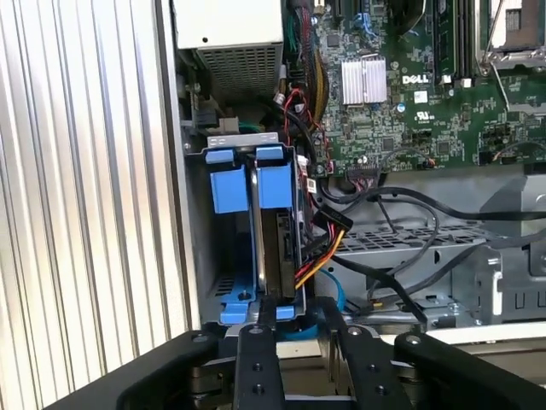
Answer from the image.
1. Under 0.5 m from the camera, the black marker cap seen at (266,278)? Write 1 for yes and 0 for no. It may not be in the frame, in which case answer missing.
missing
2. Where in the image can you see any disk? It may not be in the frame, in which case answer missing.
(277,189)
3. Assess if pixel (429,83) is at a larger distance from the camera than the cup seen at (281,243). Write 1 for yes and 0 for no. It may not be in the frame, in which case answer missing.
missing
